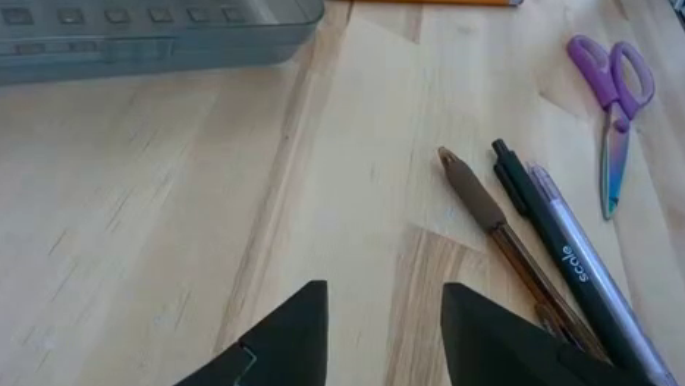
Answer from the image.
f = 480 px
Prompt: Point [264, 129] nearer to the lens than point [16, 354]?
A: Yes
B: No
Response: B

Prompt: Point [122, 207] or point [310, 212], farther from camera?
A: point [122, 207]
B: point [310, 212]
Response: B

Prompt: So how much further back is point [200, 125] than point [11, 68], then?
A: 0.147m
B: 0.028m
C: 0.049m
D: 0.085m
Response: B

